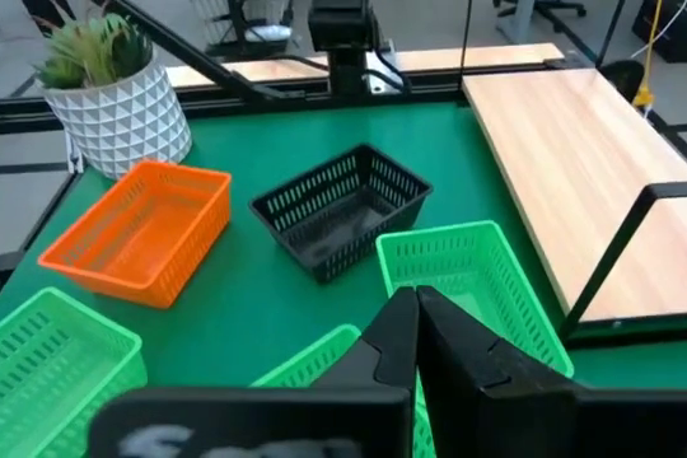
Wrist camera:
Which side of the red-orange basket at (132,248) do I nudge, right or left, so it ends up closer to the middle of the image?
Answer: Left.
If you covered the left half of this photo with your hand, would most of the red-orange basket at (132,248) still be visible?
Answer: No.
